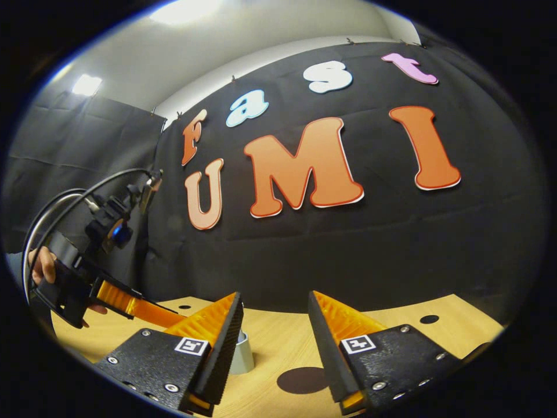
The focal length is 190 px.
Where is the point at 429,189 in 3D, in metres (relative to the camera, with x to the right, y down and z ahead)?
(0.391, -0.062, 0.362)

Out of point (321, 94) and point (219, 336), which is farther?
point (321, 94)

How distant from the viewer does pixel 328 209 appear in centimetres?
50.7

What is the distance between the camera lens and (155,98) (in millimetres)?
1480

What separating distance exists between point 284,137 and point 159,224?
88.1 centimetres

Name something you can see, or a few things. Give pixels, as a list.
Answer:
- cup (241, 356)
- coaster (301, 378)

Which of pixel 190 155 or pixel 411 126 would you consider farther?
pixel 190 155

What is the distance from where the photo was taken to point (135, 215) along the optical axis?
34.84 inches

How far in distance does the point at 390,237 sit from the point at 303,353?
0.38 m

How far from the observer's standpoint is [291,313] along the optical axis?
0.55 metres

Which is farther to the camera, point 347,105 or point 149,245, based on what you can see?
point 149,245

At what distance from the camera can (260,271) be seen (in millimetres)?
616

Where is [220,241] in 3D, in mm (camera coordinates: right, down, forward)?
(-238, 148, 727)

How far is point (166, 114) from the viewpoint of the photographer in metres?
1.29

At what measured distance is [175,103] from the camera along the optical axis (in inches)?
50.67

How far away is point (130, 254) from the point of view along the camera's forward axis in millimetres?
797

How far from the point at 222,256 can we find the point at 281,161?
0.48 m

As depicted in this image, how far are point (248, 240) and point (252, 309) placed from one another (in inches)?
12.71
